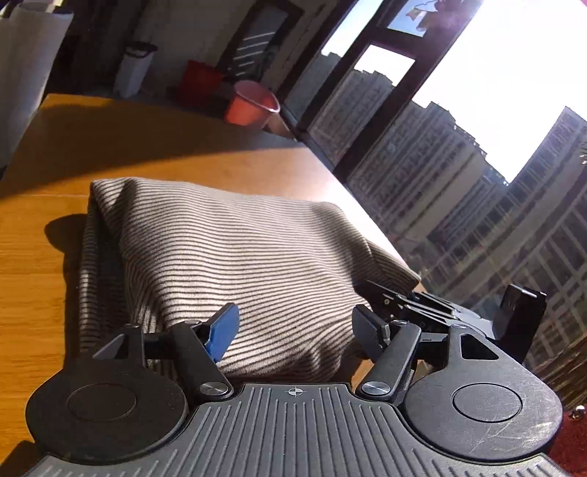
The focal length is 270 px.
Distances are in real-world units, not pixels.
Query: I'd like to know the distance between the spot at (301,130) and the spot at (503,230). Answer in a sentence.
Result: They're about 1.64 metres apart.
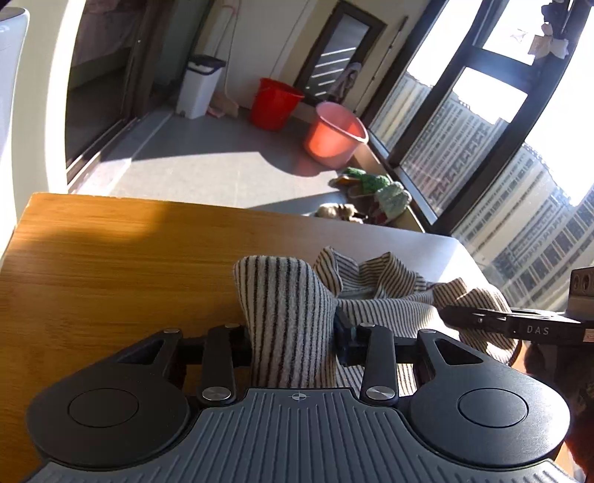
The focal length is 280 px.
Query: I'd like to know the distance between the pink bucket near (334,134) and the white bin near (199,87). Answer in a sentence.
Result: They're about 0.91 metres apart.
